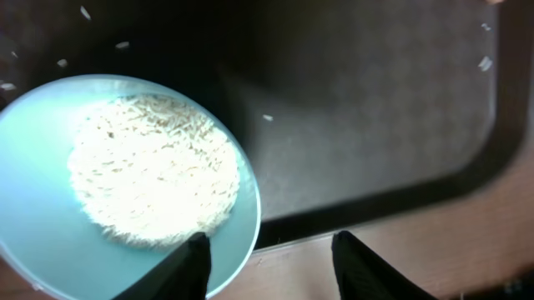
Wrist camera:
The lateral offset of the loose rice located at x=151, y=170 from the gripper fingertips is 6.7cm to the left.
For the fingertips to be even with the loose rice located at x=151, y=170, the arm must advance 6.4cm.
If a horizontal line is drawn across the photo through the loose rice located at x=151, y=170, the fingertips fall below it.
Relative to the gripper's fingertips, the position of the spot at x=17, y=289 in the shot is lower.
